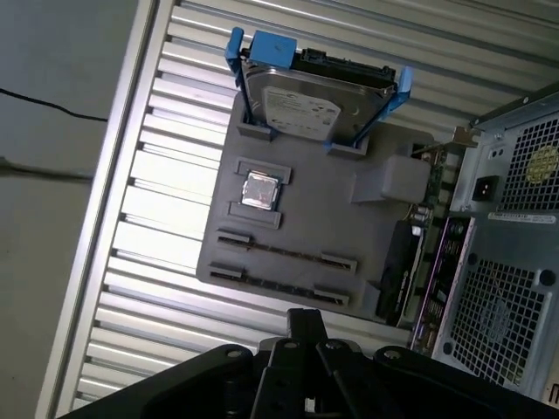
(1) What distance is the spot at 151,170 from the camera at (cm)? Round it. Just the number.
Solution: 37
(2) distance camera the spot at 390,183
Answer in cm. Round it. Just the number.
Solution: 23
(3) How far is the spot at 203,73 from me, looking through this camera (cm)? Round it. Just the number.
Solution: 37
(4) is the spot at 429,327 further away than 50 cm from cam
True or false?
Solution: false
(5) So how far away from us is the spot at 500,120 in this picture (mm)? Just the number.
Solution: 321
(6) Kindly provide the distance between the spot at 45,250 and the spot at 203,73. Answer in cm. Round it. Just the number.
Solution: 109
